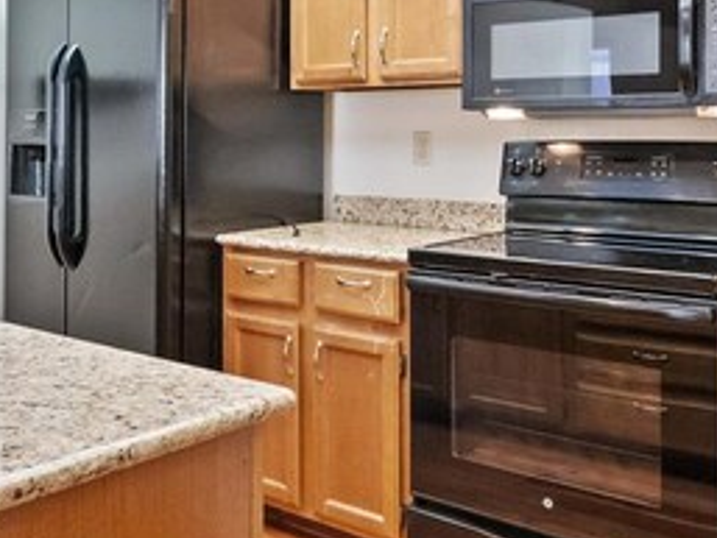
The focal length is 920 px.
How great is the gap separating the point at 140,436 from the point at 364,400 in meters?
1.81

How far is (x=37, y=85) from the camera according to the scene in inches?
123

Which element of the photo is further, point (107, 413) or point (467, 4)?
point (467, 4)

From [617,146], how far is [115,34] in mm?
1565

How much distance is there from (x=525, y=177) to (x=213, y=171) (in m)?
0.97

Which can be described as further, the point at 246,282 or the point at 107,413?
the point at 246,282

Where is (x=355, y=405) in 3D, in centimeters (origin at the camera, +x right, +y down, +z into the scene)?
(-2, 38, 273)

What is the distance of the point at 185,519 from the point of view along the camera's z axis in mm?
1016

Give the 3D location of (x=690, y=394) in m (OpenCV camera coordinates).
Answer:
(0.71, 0.26, 2.16)

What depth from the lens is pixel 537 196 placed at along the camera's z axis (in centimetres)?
287

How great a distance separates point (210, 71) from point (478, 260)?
1.07 m

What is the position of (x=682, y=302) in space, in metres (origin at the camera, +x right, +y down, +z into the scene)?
(0.69, 0.06, 2.13)

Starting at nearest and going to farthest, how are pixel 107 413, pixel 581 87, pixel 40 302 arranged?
pixel 107 413
pixel 581 87
pixel 40 302

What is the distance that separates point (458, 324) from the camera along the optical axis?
2.46 meters

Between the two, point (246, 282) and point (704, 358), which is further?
point (246, 282)

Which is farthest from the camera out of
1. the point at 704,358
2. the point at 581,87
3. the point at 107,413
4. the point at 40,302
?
the point at 40,302

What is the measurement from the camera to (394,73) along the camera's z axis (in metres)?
2.86

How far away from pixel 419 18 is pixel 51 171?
130 cm

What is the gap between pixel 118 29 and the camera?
9.23 ft

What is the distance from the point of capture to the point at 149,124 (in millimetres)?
2762

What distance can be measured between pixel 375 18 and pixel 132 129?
0.85m

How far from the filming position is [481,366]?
245cm

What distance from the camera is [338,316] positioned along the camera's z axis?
2.72 metres
